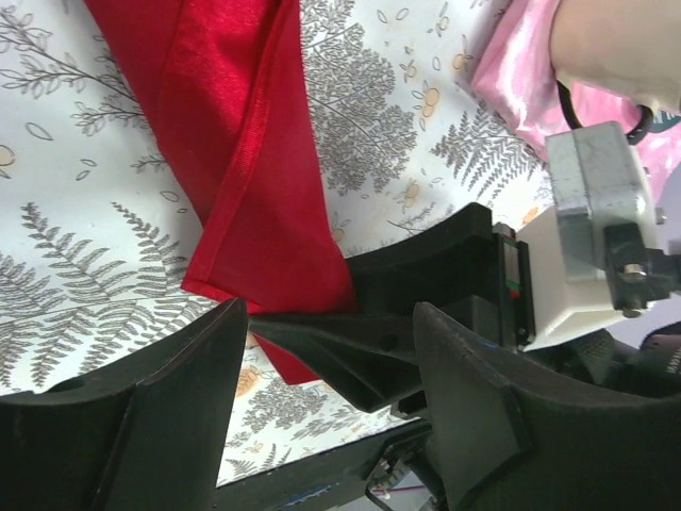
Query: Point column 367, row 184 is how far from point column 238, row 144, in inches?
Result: Approx. 4.2 in.
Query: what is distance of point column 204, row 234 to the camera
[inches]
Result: Approx. 7.0 in.
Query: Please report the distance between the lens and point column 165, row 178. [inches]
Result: Approx. 6.8 in.
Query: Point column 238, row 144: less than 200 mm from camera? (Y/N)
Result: Y.
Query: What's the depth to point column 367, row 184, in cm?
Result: Approx. 24.5 cm.
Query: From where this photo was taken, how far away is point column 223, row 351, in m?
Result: Approx. 0.122 m.
